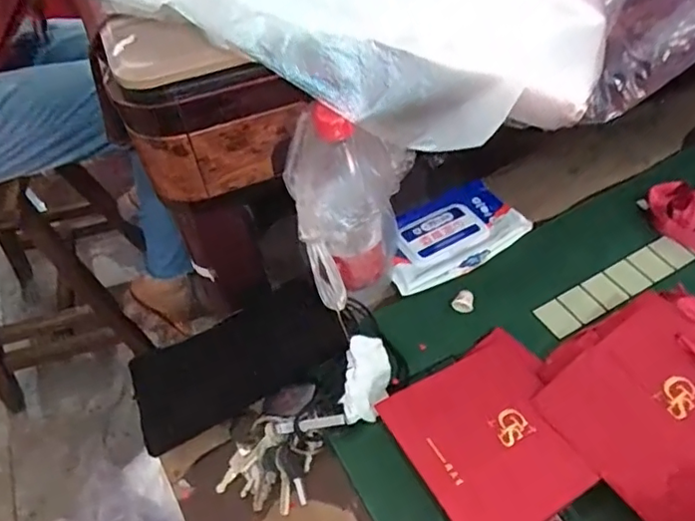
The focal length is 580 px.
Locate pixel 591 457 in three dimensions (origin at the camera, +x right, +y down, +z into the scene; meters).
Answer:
(0.189, 0.153, 0.443)

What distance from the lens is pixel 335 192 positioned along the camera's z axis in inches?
18.85

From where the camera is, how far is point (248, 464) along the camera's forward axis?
484mm

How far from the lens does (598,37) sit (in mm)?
426

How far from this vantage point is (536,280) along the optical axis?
0.58 m

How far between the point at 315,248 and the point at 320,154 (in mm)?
77

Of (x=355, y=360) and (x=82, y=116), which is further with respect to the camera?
(x=82, y=116)

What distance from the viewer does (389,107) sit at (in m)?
0.39

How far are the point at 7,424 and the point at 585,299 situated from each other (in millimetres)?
1042

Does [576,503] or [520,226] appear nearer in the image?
[576,503]

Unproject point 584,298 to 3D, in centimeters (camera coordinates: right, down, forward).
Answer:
(23.3, 3.7, 56.4)

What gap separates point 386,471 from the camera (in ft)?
1.53

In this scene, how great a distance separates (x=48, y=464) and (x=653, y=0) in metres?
1.11

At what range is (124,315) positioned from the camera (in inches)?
40.54

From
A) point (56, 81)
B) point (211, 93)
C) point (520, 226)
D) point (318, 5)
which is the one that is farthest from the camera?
point (56, 81)

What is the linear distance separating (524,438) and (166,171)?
14.09 inches

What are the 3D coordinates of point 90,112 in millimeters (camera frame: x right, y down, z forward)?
(-349, -201, 786)

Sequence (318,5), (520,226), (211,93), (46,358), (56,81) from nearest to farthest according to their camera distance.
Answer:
(211,93), (318,5), (520,226), (56,81), (46,358)

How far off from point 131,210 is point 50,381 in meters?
0.37

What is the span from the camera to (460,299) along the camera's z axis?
0.56 m

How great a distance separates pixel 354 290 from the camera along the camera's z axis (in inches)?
21.67

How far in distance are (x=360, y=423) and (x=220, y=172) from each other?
241 mm

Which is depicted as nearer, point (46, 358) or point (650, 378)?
point (650, 378)
